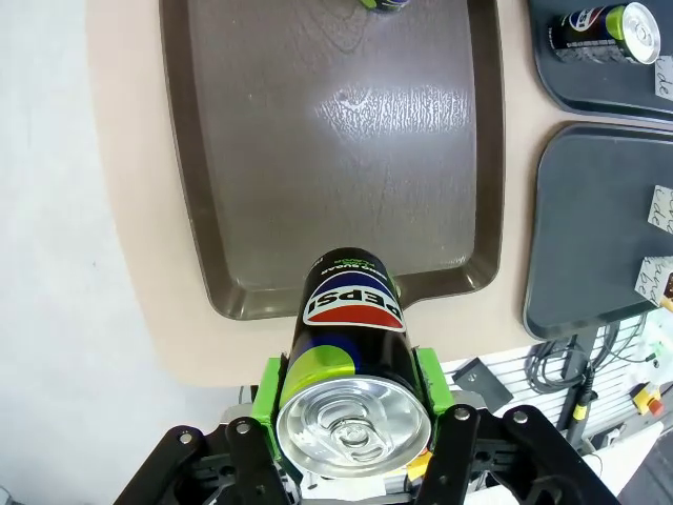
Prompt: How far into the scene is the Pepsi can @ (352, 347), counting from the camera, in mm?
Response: 127 mm

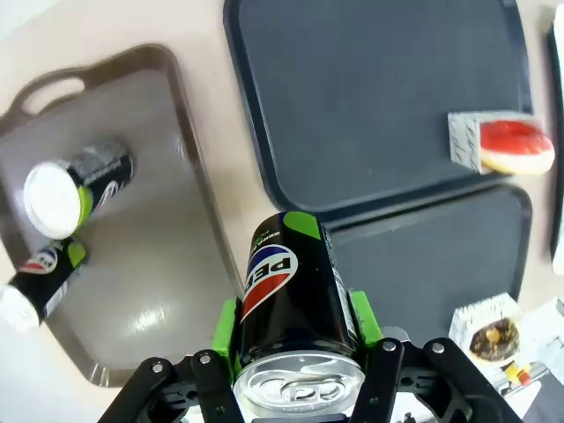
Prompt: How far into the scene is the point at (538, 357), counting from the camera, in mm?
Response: 578 mm

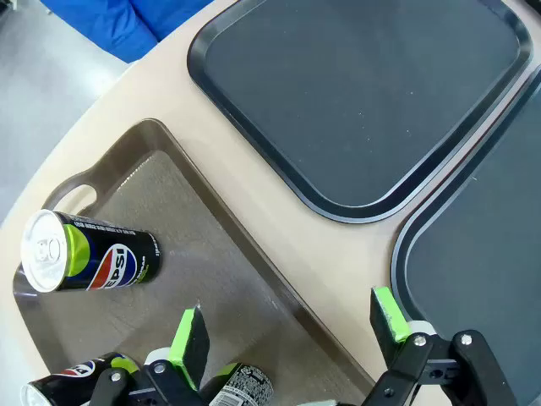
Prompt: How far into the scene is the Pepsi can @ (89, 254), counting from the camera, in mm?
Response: 162 mm

